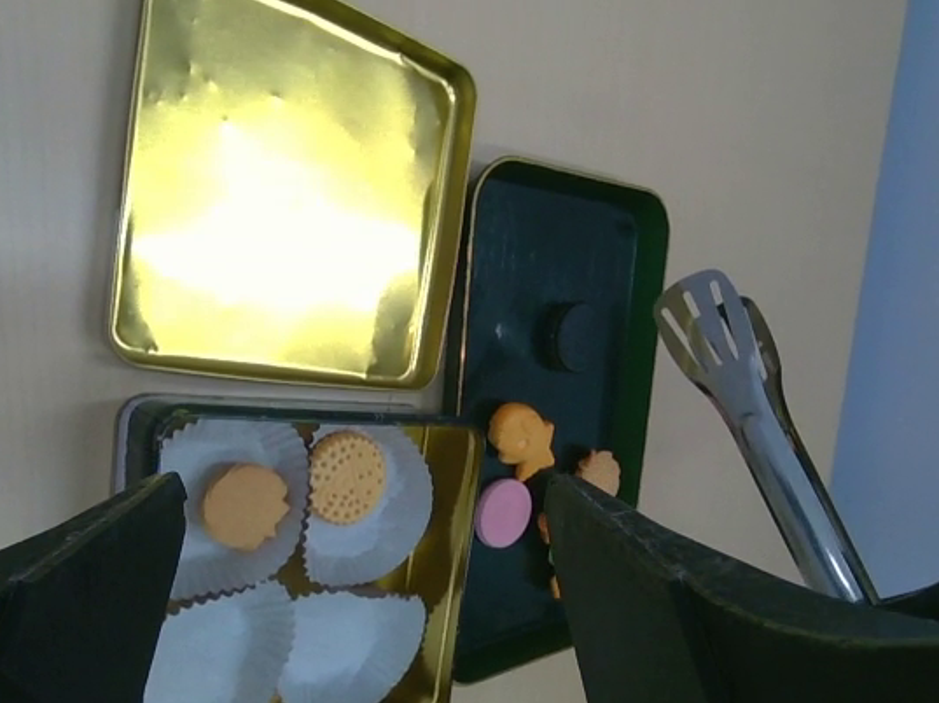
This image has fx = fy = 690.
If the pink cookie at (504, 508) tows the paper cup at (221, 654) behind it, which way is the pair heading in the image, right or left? right
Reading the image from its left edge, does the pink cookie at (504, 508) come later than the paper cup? yes
